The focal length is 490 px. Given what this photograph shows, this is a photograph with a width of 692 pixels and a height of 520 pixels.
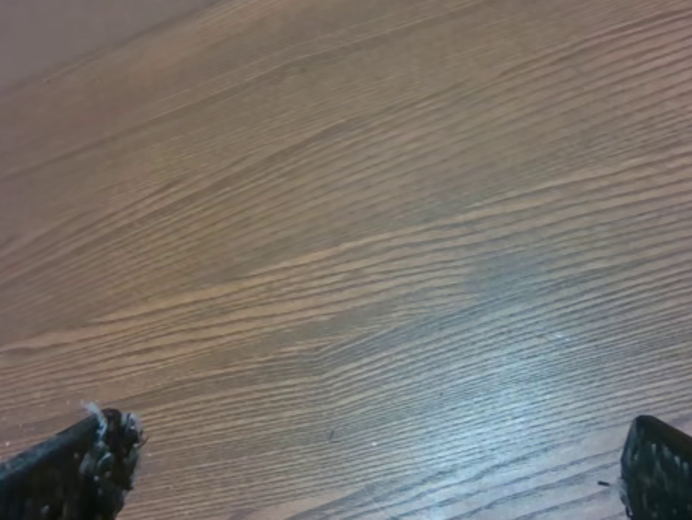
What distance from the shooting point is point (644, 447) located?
85 millimetres

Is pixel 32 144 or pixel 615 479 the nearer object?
pixel 615 479

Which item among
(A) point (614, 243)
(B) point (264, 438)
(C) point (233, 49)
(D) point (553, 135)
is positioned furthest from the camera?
(C) point (233, 49)

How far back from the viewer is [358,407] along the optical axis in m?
0.306

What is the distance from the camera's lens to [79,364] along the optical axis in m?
0.401

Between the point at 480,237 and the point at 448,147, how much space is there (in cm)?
8.3

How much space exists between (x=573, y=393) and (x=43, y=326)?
417 mm

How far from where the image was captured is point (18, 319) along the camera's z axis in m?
0.449

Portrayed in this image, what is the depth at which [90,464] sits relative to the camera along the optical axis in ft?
0.269

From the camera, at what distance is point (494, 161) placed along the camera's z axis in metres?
0.352

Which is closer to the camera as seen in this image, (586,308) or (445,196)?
(586,308)

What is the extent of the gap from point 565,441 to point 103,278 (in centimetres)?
38.0

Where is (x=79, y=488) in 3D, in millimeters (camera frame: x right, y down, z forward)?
(-41, 35, 79)

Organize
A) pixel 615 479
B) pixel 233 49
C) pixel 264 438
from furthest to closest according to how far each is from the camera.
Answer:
pixel 233 49 → pixel 264 438 → pixel 615 479

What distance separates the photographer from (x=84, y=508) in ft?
0.266

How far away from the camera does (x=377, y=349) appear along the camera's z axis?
0.318m

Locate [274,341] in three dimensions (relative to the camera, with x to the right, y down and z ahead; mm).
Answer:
(-48, 57, 348)

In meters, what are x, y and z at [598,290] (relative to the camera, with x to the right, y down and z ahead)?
(0.153, 0.018, 0.285)

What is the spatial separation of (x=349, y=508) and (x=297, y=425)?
0.060m

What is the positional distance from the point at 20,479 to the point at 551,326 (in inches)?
10.76

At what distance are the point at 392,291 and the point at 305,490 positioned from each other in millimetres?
134

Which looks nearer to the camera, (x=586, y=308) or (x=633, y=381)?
(x=633, y=381)

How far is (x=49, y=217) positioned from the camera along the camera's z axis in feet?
1.646
